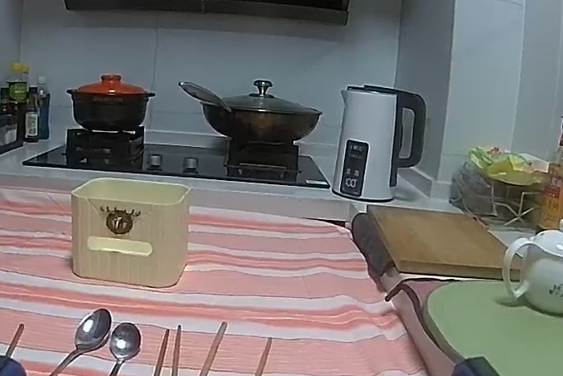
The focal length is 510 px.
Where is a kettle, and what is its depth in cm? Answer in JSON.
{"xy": [371, 148], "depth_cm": 105.0}
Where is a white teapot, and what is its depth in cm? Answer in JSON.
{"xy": [555, 283], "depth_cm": 50.2}
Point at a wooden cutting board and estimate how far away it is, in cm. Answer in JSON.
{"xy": [426, 241], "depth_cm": 76.1}
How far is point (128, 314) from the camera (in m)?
0.629
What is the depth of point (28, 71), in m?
1.556
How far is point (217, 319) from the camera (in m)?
0.641
